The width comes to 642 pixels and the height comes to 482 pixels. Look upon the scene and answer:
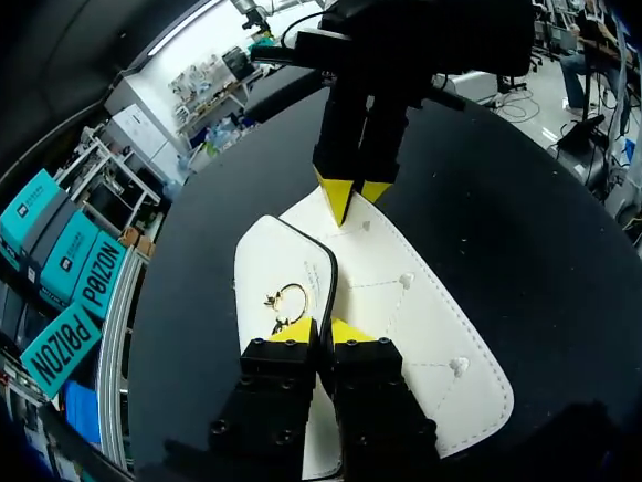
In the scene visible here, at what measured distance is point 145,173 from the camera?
2.96 m

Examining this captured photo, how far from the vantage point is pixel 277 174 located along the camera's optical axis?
34.6cm

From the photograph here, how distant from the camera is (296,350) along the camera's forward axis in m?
0.08

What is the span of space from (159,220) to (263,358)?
3917mm

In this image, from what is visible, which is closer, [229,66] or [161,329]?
[161,329]

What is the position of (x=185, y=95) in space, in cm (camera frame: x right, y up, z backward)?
(-292.2, 310.1, -367.0)

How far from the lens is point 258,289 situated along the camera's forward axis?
0.16 meters

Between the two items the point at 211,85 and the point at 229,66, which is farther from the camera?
the point at 211,85

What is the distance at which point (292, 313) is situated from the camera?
5.28 inches

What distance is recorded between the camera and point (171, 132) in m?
3.65

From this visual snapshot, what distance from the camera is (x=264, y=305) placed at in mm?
150

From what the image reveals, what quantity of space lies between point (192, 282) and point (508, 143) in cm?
43.8

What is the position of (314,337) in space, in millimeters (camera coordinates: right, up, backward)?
(-3, -44, -99)

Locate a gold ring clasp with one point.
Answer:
(288, 301)

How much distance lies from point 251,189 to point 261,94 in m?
0.91

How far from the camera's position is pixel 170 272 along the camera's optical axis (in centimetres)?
35.6

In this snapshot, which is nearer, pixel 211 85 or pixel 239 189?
pixel 239 189

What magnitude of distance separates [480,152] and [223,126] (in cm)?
413.8
